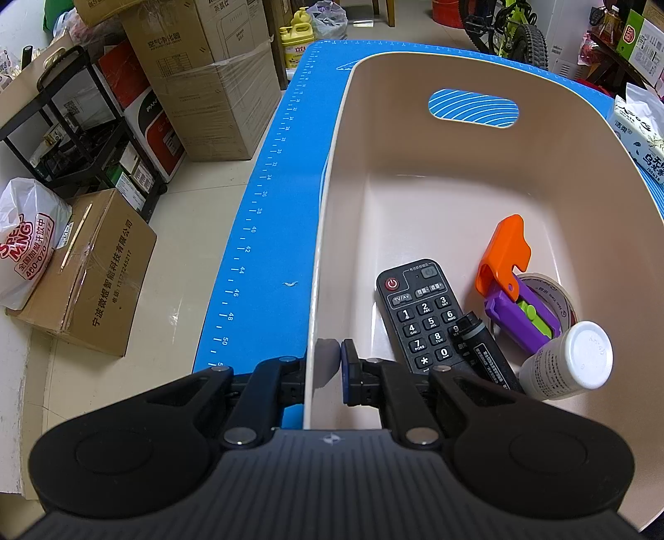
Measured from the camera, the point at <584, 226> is 18.9 centimetres away.
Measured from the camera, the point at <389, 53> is 17.5 centimetres away.
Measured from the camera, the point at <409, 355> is 18.2 centimetres away.
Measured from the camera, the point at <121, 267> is 67.3 centimetres away.
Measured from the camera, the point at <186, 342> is 67.6 centimetres away.
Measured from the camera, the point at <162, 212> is 88.4 centimetres away.
